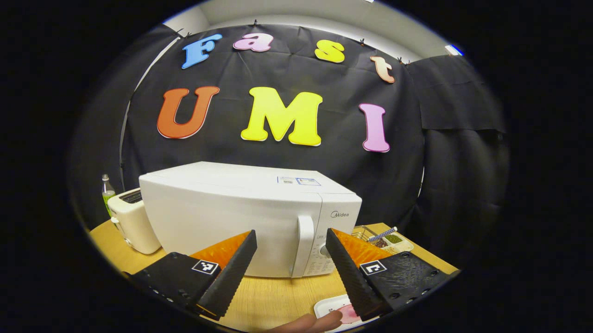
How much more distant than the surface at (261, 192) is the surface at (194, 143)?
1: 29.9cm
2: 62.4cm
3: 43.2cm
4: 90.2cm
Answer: 1
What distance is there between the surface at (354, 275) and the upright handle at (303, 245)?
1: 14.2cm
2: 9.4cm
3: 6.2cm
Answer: 1
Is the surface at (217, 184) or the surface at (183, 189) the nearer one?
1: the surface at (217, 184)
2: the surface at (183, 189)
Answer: 2
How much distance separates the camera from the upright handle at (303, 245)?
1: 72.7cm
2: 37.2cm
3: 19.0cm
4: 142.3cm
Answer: 3
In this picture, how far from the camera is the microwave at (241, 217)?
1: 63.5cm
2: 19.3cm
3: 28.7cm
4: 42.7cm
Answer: 2
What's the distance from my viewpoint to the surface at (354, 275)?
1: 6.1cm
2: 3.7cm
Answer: 1
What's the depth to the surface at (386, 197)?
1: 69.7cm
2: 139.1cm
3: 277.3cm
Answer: 1
